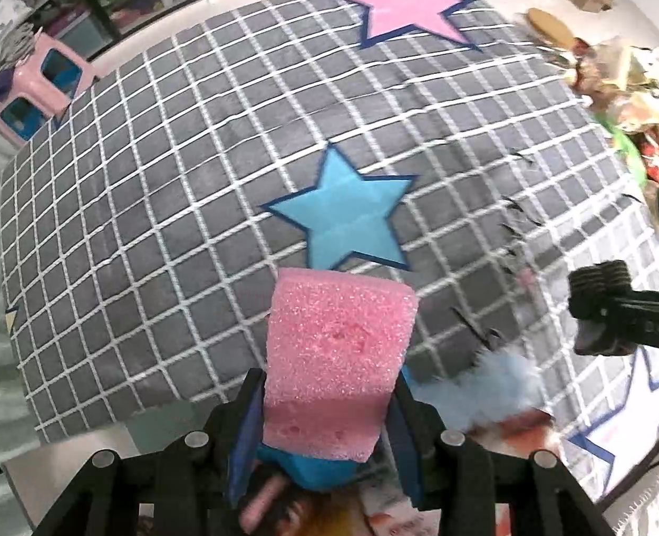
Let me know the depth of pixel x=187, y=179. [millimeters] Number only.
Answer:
248
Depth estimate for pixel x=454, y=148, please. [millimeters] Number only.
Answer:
242
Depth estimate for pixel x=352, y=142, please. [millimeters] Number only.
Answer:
247
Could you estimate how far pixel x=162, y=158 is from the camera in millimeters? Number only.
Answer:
254
